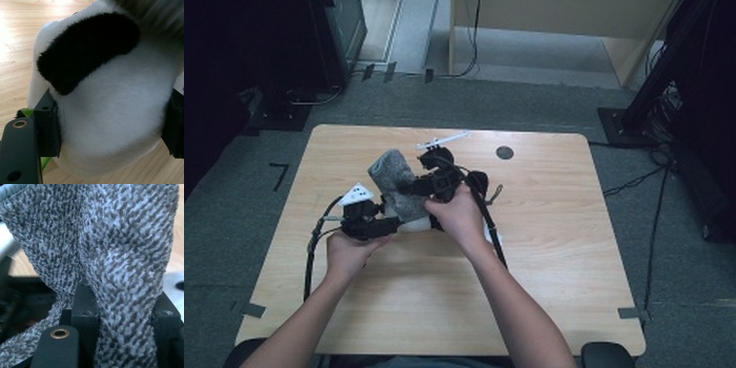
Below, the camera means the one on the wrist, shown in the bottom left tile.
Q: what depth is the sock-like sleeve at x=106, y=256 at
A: 8.2 centimeters
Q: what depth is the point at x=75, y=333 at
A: 7.1 centimeters
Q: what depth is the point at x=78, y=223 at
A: 9.5 centimeters
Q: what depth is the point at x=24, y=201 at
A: 8.9 centimeters
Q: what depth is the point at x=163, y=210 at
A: 7.9 centimeters
